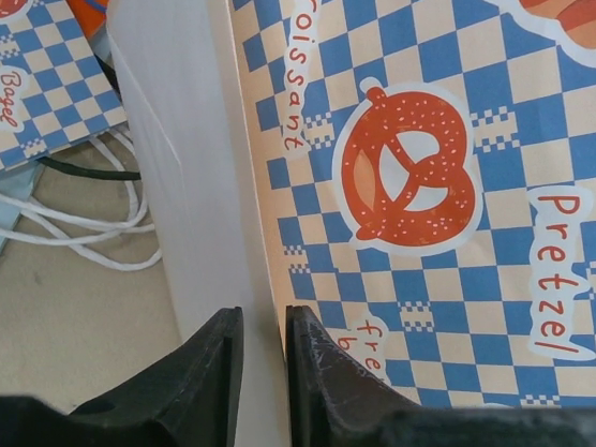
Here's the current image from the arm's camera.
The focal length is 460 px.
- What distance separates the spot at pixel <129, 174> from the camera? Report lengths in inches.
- Looks like 10.7 in.
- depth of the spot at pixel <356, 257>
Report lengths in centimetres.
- 17.2 cm, roughly.
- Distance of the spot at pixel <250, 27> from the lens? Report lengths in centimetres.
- I'd say 16.5 cm.
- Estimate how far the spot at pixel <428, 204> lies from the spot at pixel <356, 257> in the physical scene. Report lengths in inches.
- Roughly 1.3 in in a straight line.
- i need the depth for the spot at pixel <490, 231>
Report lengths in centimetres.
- About 14.6 cm from the camera.
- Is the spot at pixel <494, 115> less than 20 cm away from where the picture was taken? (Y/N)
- Y.
